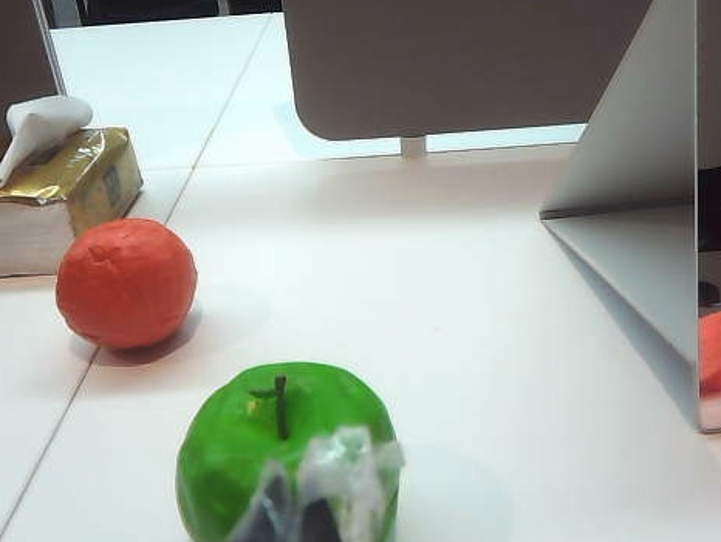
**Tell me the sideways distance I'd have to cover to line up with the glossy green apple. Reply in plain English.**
Measured sideways from the fingers, the position of the glossy green apple is 21 mm left.

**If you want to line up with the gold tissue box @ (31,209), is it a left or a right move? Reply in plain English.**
Relative to the gripper, the gold tissue box is on the left.

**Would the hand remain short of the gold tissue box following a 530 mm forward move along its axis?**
nope

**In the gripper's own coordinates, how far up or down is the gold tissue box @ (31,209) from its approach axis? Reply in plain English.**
The up/down offset of the gold tissue box @ (31,209) from the tool axis, in the tool frame, is 136 mm down.

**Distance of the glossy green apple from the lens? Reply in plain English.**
The distance from the camera to the glossy green apple is 236 mm.

